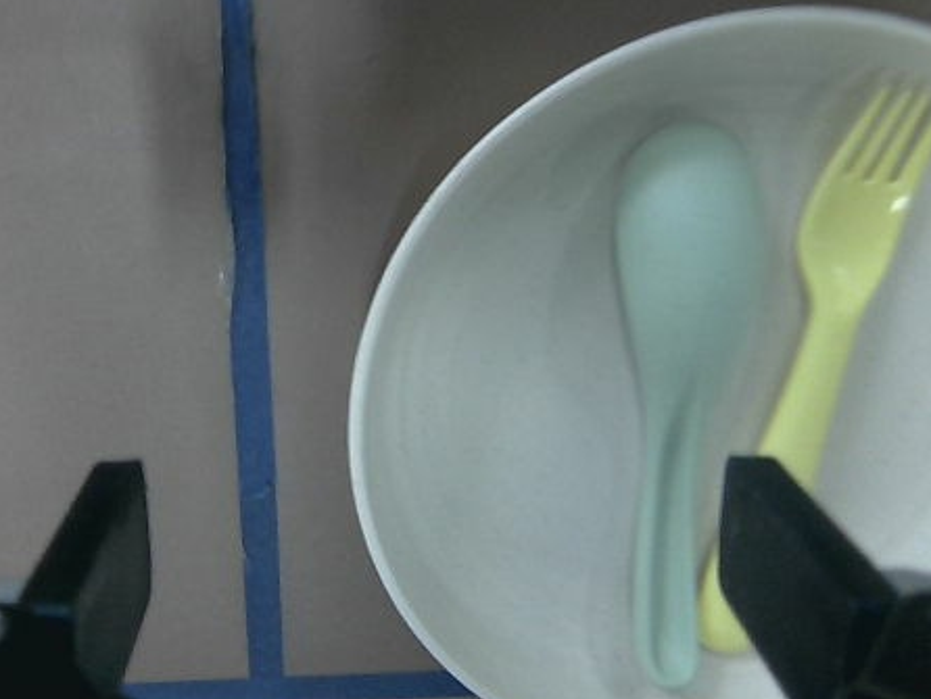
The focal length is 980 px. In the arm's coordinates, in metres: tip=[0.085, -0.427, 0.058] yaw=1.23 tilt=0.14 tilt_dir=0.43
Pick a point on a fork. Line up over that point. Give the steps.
Fork: at (854, 218)
Going straight down, the gripper lands at: (388, 319)
Error right in the picture: about 0.117 m
Error up in the picture: about 0.017 m
Picture right, in the arm's axes = (cos(yaw), sin(yaw)) = (cos(1.23), sin(1.23)) = (0.334, 0.942)
Picture up, in the arm's axes = (-sin(yaw), cos(yaw)) = (-0.942, 0.334)
Move = error right * picture right + error up * picture up = 0.117 * (0.334, 0.942) + 0.017 * (-0.942, 0.334) = (0.023, 0.116) m
New position = tip + move = (0.085, -0.427) + (0.023, 0.116) = (0.108, -0.311) m
Length of the move = sqrt(0.023^2 + 0.116^2) = 0.118 m
Already lined up (within 0.02 m)? 0.118 >= 0.02, so no
